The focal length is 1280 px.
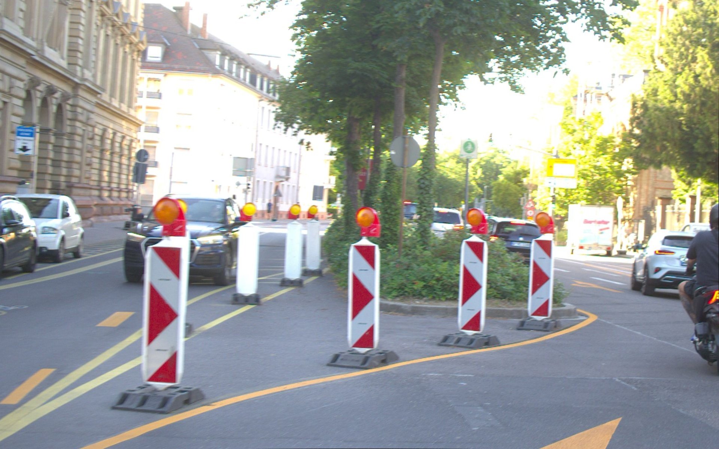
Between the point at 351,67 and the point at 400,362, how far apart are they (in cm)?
1982

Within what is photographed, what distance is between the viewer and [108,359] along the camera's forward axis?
1199 centimetres

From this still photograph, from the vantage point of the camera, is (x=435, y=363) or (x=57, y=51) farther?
(x=57, y=51)

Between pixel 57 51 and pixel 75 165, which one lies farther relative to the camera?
pixel 75 165

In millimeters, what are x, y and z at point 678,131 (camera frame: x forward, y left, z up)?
(54874, -13747, 3759)

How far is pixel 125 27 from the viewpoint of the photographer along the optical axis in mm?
63252

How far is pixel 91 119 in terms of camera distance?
50.2 meters

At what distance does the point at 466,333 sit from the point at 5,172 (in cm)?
2497

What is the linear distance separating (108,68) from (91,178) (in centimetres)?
950

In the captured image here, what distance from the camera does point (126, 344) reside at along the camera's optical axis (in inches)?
518

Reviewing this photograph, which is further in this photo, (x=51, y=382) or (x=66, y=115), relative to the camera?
(x=66, y=115)

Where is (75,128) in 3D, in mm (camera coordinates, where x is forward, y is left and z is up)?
(48528, 10646, 3450)

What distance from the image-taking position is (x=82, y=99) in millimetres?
48997

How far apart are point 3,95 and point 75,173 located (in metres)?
13.3

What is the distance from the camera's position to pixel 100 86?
2010 inches

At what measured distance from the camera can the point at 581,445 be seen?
8.47 m

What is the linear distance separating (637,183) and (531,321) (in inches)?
2335

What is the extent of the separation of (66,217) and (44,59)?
13830 mm

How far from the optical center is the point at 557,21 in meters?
21.8

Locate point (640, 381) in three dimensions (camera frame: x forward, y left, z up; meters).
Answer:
(11.80, -2.61, -1.48)

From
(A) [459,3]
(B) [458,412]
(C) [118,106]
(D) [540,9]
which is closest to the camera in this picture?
(B) [458,412]

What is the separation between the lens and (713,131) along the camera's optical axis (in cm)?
5478

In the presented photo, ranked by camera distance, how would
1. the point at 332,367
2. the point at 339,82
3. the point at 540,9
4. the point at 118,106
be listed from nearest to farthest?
the point at 332,367, the point at 540,9, the point at 339,82, the point at 118,106
